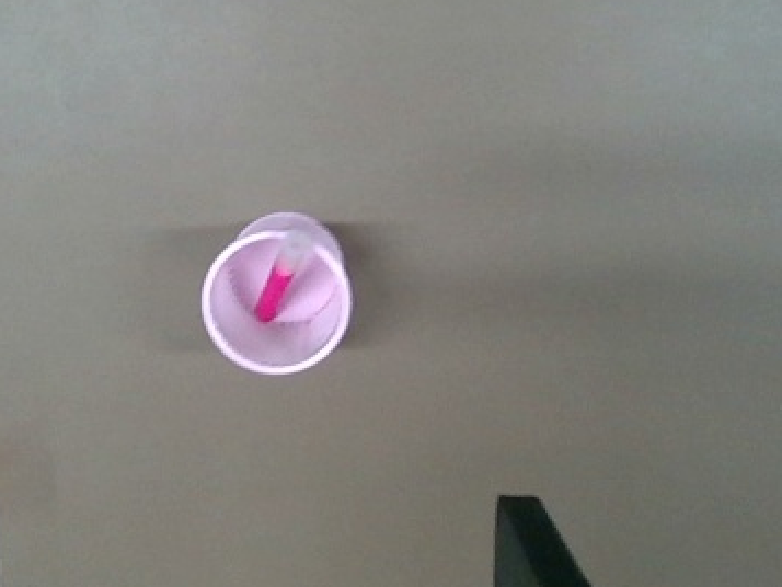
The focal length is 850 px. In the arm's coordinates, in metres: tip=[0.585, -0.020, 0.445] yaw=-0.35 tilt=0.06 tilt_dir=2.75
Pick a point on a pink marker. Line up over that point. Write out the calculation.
Pink marker: pixel (290, 255)
Spot straight below the gripper: (322, 261)
Offset right in the image ≈ -0.019 m
Offset up in the image ≈ 0.010 m
Image right, in the arm's axes = (cos(yaw), sin(yaw)) = (cos(-0.35), sin(-0.35)) = (0.939, -0.343)
Image up, in the arm's axes = (-sin(yaw), cos(yaw)) = (0.343, 0.939)
Move = offset right × image right + offset up × image up = -0.019 × (0.939, -0.343) + 0.010 × (0.343, 0.939) = (-0.014, 0.016) m
Goal = tip + move = (0.585, -0.020) + (-0.014, 0.016) = (0.571, -0.004) m
Distance to move = √((-0.014)² + 0.016²) = 0.021 m
Lined up to begin with (within 0.02 m)? 0.021 ≥ 0.02, so no
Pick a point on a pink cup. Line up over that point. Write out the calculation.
Pink cup: pixel (305, 331)
Spot straight below the gripper: (322, 261)
Offset right in the image ≈ -0.011 m
Offset up in the image ≈ -0.046 m
Image right, in the arm's axes = (cos(yaw), sin(yaw)) = (cos(-0.35), sin(-0.35)) = (0.939, -0.343)
Image up, in the arm's axes = (-sin(yaw), cos(yaw)) = (0.343, 0.939)
Move = offset right × image right + offset up × image up = -0.011 × (0.939, -0.343) + (-0.046) × (0.343, 0.939) = (-0.026, -0.039) m
Goal = tip + move = (0.585, -0.020) + (-0.026, -0.039) = (0.559, -0.059) m
Distance to move = √((-0.026)² + (-0.039)²) = 0.047 m
Lined up to begin with (within 0.02 m)? 0.047 ≥ 0.02, so no
